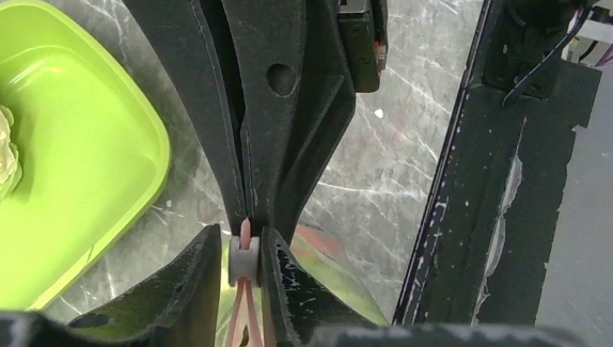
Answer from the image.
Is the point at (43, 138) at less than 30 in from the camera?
yes

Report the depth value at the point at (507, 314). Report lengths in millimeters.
Roughly 456 mm.

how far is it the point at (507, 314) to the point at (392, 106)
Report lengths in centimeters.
I'd say 23.6 cm.

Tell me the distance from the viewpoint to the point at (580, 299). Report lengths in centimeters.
Somewhere near 46.1 cm.

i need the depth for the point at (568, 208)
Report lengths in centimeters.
The depth is 48.0 cm.

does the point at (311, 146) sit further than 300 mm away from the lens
no

